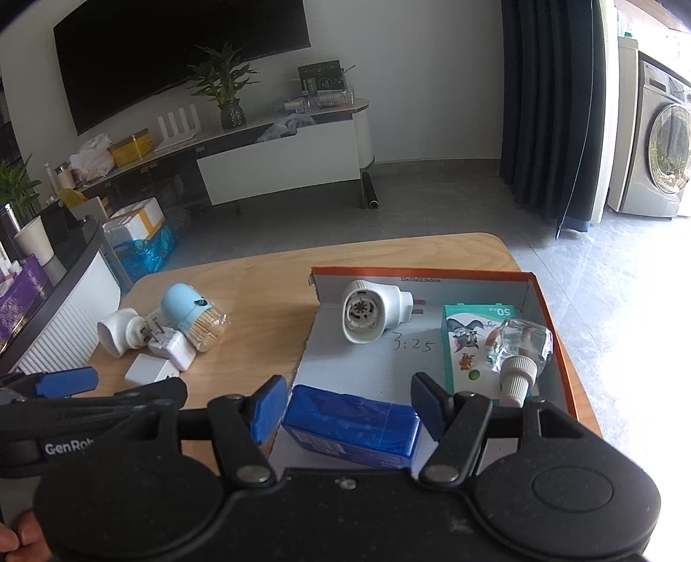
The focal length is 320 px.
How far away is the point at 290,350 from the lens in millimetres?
314

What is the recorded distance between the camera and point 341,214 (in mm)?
1315

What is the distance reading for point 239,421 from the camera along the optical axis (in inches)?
3.01

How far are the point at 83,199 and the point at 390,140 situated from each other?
155.6 centimetres

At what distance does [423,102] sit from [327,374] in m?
1.48

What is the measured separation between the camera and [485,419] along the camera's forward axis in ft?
0.25

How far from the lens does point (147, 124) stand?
1231 millimetres

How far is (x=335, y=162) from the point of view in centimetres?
108.0

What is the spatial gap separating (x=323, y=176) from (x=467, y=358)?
1.03 m

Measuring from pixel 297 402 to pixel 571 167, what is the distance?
3.754ft

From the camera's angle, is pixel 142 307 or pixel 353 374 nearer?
pixel 353 374

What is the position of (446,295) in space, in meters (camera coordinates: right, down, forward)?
(0.095, -0.008, 0.302)

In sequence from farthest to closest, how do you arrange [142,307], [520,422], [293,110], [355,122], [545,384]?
[293,110] > [355,122] > [142,307] > [545,384] > [520,422]

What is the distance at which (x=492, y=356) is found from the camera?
0.23 metres

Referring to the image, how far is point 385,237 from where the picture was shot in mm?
1148

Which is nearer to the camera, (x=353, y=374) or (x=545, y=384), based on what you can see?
(x=545, y=384)

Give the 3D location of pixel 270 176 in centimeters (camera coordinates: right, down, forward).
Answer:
(-28.7, -46.9, 109.9)

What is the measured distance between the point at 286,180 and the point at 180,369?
0.97 meters

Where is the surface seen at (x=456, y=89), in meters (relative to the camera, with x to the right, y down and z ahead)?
(0.517, -1.022, 1.224)

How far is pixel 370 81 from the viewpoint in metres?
1.22

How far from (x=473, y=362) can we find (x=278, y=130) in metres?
1.09

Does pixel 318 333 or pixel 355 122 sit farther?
pixel 355 122

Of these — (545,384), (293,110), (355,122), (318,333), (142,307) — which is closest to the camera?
(545,384)
